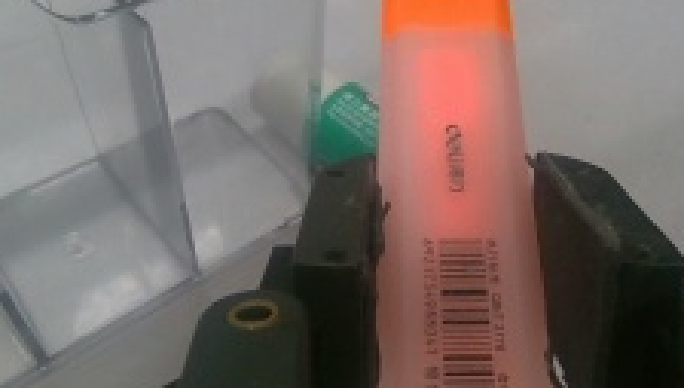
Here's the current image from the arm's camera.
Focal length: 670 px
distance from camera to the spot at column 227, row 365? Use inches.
The depth is 2.6in.
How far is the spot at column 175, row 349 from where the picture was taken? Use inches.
I'd say 6.6in.
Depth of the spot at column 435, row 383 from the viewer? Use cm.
Roughly 7.8cm.
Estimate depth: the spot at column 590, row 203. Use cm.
Depth: 8.1cm.
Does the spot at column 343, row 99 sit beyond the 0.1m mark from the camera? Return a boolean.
true
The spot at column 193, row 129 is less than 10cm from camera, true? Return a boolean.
false
